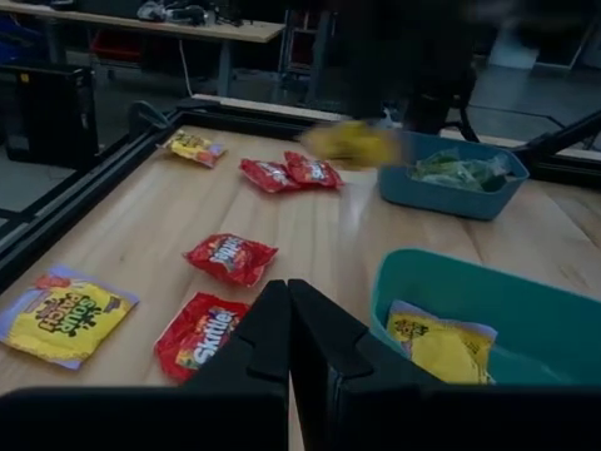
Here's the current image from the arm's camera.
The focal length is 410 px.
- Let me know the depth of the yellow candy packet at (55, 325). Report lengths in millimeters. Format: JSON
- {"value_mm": 265}
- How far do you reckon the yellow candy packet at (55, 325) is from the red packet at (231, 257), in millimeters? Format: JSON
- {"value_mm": 136}
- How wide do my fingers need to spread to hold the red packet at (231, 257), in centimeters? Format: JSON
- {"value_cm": 5.8}
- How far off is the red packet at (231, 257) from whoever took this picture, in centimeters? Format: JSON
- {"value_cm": 32.8}
